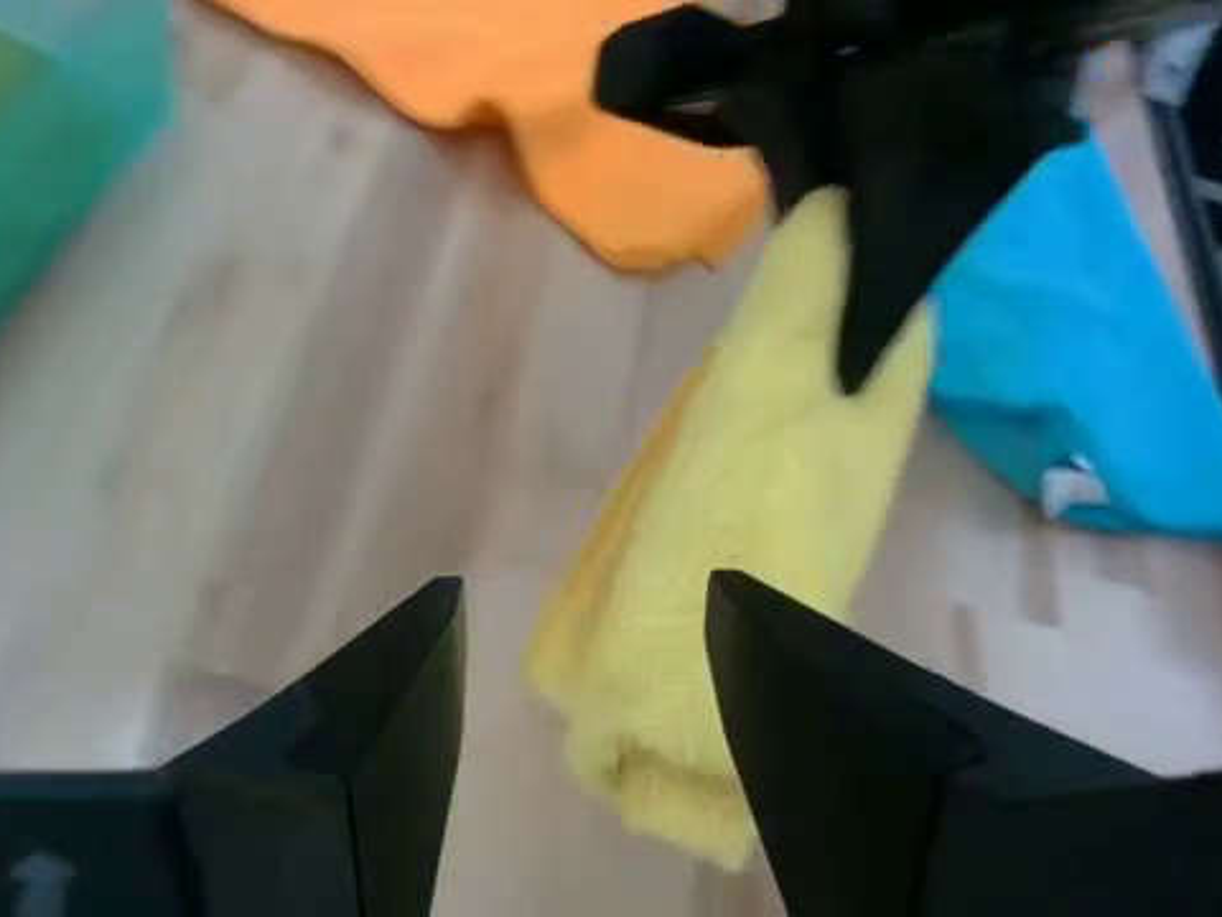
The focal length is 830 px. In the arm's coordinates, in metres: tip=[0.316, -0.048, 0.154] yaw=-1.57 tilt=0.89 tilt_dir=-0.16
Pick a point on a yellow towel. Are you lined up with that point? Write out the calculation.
Yellow towel: at (757, 485)
Spot straight below the gripper: (439, 796)
Gap right in the image ≈ 0.049 m
Gap up in the image ≈ 0.043 m
Image right, in the arm's axes = (cos(yaw), sin(yaw)) = (cos(-1.57), sin(-1.57)) = (0.001, -1.000)
Image up, in the arm's axes = (-sin(yaw), cos(yaw)) = (1.000, 0.001)
Move = gap right · image right + gap up · image up = 0.049 · (0.001, -1.000) + 0.043 · (1.000, 0.001) = (0.043, -0.049) m
New position = tip + move = (0.316, -0.048) + (0.043, -0.049) = (0.359, -0.097) m
Distance to move = √(0.043² + (-0.049)²) = 0.065 m
Lined up (within 0.02 m)? 0.065 ≥ 0.02, so no
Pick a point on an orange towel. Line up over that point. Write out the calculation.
Orange towel: at (474, 62)
Spot straight below the gripper: (439, 796)
Gap right in the image ≈ 0.002 m
Gap up in the image ≈ 0.323 m
Image right, in the arm's axes = (cos(yaw), sin(yaw)) = (cos(-1.57), sin(-1.57)) = (0.001, -1.000)
Image up, in the arm's axes = (-sin(yaw), cos(yaw)) = (1.000, 0.001)
Move = gap right · image right + gap up · image up = 0.002 · (0.001, -1.000) + 0.323 · (1.000, 0.001) = (0.323, -0.002) m
New position = tip + move = (0.316, -0.048) + (0.323, -0.002) = (0.639, -0.050) m
Distance to move = √(0.323² + (-0.002)²) = 0.323 m
Lined up before moving (within 0.02 m)? 0.323 ≥ 0.02, so no
